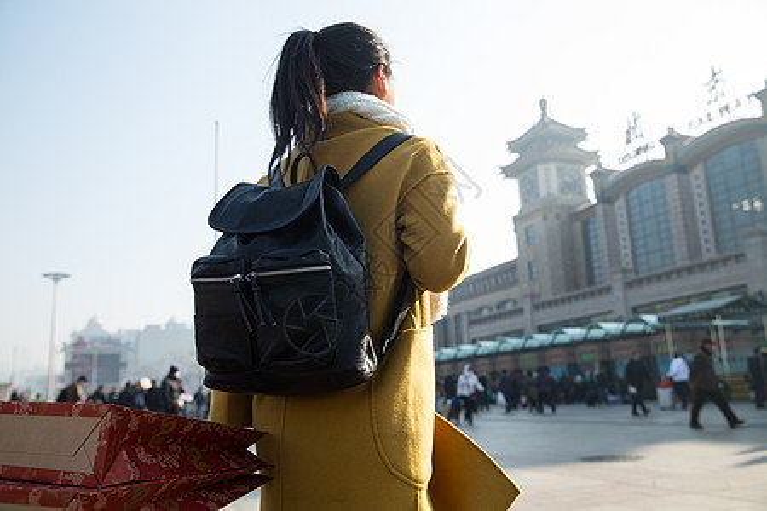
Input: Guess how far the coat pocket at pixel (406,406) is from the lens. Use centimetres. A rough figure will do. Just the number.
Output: 155
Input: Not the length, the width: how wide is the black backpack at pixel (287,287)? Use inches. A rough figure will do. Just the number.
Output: 13
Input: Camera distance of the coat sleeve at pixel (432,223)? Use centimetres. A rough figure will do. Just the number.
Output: 160
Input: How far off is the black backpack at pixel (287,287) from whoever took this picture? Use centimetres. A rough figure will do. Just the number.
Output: 145
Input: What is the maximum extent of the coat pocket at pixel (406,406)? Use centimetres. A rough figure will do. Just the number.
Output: 24
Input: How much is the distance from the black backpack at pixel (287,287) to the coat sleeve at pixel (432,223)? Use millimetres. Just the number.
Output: 287
